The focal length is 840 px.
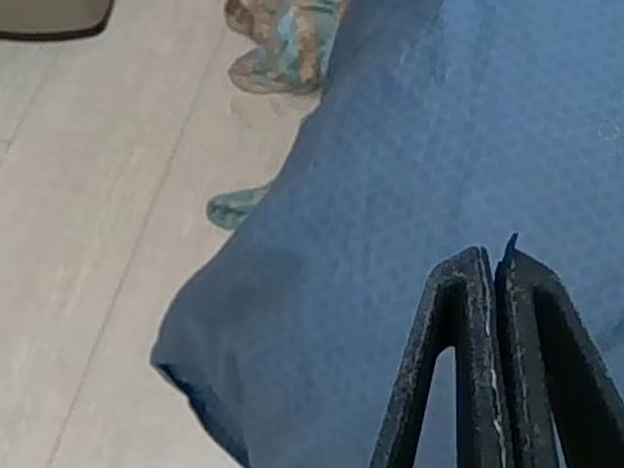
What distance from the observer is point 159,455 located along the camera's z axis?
0.921 m

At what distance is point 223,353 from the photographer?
0.419 m

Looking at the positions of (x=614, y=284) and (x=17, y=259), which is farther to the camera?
(x=17, y=259)

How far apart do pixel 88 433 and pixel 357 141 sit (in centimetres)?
69.4

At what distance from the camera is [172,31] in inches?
51.15

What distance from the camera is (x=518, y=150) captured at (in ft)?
1.091

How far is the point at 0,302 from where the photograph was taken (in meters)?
1.039

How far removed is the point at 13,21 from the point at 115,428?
616 millimetres

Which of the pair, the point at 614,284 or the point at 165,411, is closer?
the point at 614,284

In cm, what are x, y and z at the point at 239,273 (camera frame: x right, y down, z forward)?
(-3.3, 1.9, 39.8)

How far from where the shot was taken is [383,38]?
375mm

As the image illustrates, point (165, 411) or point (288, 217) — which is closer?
point (288, 217)

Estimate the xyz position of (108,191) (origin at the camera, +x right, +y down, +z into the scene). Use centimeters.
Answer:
(-25.7, -5.3, 113.0)

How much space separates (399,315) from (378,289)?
1.3 cm

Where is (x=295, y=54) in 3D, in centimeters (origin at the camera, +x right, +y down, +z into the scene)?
(-1.8, -25.0, 120.8)

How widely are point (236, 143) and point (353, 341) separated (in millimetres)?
853

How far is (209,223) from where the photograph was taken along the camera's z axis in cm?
109.7

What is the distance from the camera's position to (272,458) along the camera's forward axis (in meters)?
0.407

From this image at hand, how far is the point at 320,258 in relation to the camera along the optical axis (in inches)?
13.72

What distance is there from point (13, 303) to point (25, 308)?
15mm

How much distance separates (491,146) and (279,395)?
0.485ft
